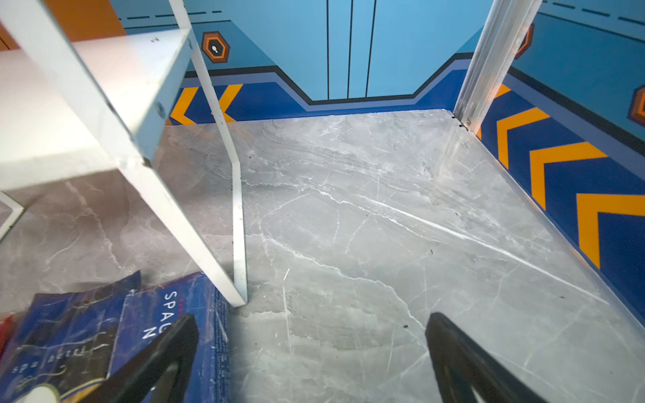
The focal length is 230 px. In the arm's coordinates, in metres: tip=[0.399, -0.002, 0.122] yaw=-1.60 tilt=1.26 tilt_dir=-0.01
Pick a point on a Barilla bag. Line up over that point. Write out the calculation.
Barilla bag: at (57, 356)
Spot straight below the gripper: (324, 378)
Gap right in the picture ≈ -0.189 m
Gap up in the picture ≈ 0.006 m
Picture right, in the arm's axes = (cos(yaw), sin(yaw)) = (cos(-1.60), sin(-1.60)) = (-0.029, -1.000)
Picture up, in the arm's axes = (-sin(yaw), cos(yaw)) = (1.000, -0.029)
Move = gap right × picture right + gap up × picture up = -0.189 × (-0.029, -1.000) + 0.006 × (1.000, -0.029) = (0.011, 0.189) m
Goal = tip + move = (0.399, -0.002) + (0.011, 0.189) = (0.410, 0.187) m
Distance to move = √(0.011² + 0.189²) = 0.189 m
Lined up already (within 0.02 m)? 0.189 ≥ 0.02, so no
